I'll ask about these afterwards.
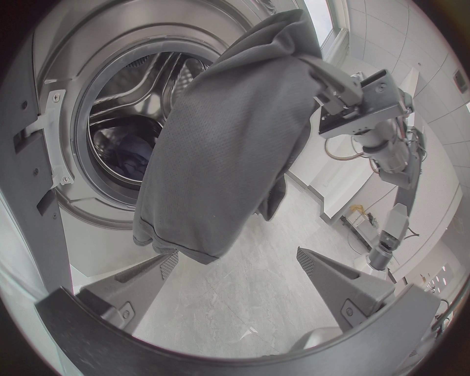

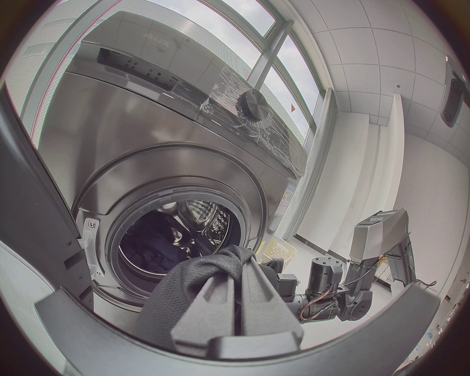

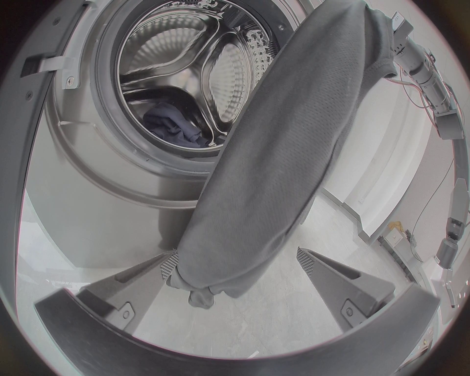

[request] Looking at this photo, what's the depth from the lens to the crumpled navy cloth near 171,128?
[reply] About 25.9 centimeters
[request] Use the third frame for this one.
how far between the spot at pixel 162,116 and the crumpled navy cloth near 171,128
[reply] About 3.7 centimeters
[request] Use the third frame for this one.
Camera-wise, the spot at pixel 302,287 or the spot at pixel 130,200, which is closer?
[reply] The spot at pixel 130,200
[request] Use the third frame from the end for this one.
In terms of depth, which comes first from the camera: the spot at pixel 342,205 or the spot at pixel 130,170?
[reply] The spot at pixel 130,170
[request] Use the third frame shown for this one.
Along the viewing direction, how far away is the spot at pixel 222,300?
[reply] About 28.3 centimeters
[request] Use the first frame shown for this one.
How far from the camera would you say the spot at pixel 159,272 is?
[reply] About 6.9 centimeters
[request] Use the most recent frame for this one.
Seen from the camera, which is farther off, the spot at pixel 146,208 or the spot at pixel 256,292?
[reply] The spot at pixel 256,292
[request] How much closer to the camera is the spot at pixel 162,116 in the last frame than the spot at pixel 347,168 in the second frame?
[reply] 152.1 centimeters
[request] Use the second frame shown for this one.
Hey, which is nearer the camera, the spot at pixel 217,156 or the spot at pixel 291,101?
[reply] The spot at pixel 217,156
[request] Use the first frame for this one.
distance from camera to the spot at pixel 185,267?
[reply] About 44.3 centimeters
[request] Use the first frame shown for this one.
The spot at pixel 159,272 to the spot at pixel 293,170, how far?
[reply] About 252.7 centimeters
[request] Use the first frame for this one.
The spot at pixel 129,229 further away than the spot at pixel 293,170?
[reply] No
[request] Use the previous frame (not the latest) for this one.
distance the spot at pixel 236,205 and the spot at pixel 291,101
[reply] About 176.9 centimeters
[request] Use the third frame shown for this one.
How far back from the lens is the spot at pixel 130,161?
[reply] About 13.8 centimeters
